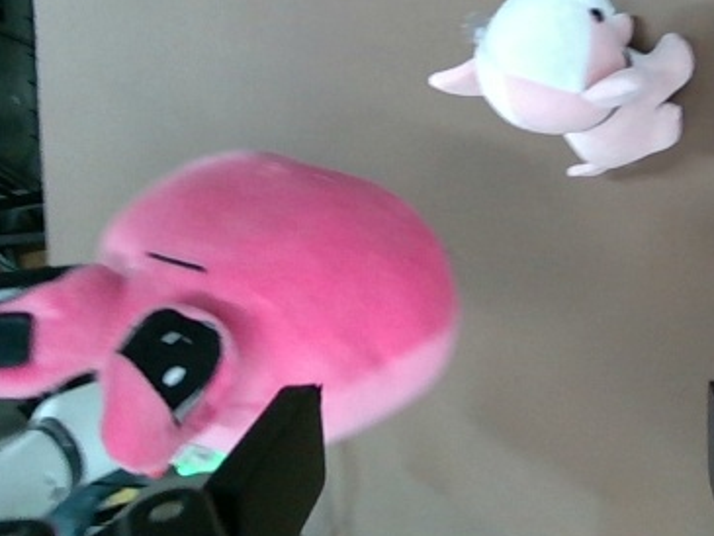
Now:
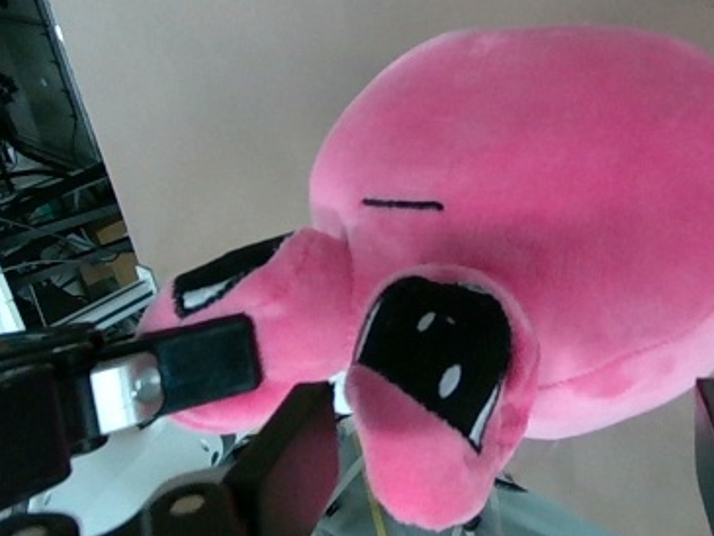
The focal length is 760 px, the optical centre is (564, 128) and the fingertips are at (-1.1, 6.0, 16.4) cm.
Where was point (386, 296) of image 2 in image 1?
[148, 317]
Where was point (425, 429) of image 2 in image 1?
[148, 401]
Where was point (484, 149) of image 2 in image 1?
[245, 240]
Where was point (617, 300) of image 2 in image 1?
[301, 357]
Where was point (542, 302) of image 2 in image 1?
[252, 347]
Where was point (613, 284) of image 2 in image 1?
[301, 346]
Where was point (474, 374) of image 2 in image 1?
[190, 376]
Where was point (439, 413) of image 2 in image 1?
[160, 394]
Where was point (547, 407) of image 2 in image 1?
[235, 418]
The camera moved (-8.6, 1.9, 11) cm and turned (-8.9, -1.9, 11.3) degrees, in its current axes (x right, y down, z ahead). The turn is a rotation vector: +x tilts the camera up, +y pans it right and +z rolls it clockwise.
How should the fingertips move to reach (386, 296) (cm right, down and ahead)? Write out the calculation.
Same point in image 1: (148, 317)
Lens distortion: small
With the camera's turn undone = (148, 317) rotated by (8.9, 1.9, -11.3) degrees = (224, 265)
Disparity in x = 224 − 386 = -162 px
Pixels from centre = 224 − 564 = -340 px
Depth = (focal length × move right − pixels from centre × move ahead) / disparity = (760 × (-8.6) − (-340) × 11) / (-162) = (-6536 − (-3740)) / (-162) = -2796 / (-162) = 17.3 cm
Right of the camera = (x − centre x) × depth / focal length = (386 − 564) × 17.3 / 760 = -4.1 cm
Down from the camera = (y − centre y) × depth / focal length = (296 − 128) × 17.3 / 760 = 3.8 cm
Offset = (right, down, depth) − fingertips = (-4.1, 3.8, 17.3) − (-1.1, 6.0, 16.4) = (-3.0, -2.2, 0.9) cm
Between the fingers? no
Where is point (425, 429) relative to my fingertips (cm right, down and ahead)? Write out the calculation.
Same point in image 1: (148, 401)
Lens distortion: small
With the camera's turn undone = (148, 401) rotated by (8.9, 1.9, -11.3) degrees = (245, 339)
Disparity in x = 245 − 425 = -180 px
Pixels from centre = 245 − 564 = -319 px
Depth = (focal length × move right − pixels from centre × move ahead) / disparity = (760 × (-8.6) − (-319) × 11) / (-180) = (-6536 − (-3509)) / (-180) = -3027 / (-180) = 16.8 cm
Right of the camera = (x − centre x) × depth / focal length = (425 − 564) × 16.8 / 760 = -3.1 cm
Down from the camera = (y − centre y) × depth / focal length = (429 − 128) × 16.8 / 760 = 6.7 cm
Offset = (right, down, depth) − fingertips = (-3.1, 6.7, 16.8) − (-1.1, 6.0, 16.4) = (-2.0, 0.7, 0.4) cm
Between the fingers? maybe
